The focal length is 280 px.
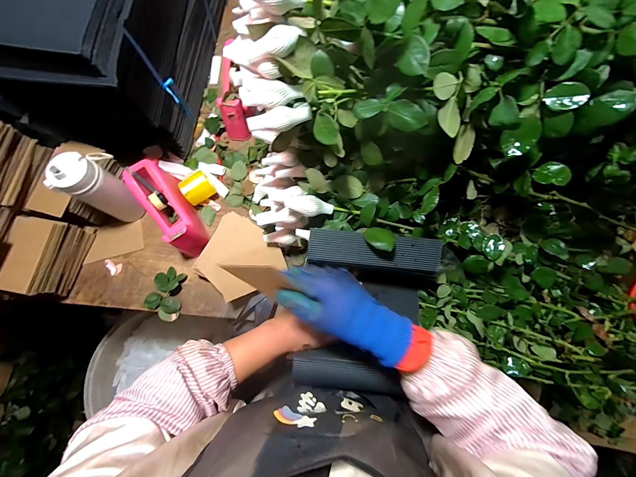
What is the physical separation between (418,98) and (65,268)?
74.2 centimetres

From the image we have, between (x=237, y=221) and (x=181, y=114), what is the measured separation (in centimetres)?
28.2

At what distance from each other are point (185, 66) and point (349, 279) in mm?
621

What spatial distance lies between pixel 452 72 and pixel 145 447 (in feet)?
1.804

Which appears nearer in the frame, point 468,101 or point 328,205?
point 468,101

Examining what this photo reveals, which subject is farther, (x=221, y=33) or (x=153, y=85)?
(x=221, y=33)

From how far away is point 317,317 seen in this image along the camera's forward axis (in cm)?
33.0

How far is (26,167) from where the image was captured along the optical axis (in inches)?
21.38

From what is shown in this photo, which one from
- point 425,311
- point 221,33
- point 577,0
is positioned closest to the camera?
point 577,0

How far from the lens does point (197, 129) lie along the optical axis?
0.694m

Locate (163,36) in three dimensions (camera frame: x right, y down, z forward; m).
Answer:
(-0.301, -0.394, 0.537)

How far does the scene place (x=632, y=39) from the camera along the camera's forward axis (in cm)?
30.4

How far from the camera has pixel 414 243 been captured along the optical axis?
1.437 feet

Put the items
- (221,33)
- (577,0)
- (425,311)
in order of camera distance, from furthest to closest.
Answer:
(221,33), (425,311), (577,0)

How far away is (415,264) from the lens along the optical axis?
0.440 metres

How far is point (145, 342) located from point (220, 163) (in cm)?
84.5

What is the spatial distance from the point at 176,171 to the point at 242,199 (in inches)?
6.34

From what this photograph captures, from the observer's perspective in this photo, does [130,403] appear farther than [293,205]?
No

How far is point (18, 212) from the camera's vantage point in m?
0.552

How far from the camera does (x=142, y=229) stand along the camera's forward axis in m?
0.639

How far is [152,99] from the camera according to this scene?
1.726 feet

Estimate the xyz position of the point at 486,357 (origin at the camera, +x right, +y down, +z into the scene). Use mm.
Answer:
(303, 215, 496)

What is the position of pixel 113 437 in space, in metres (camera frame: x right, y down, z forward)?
(-0.225, 0.219, 0.303)
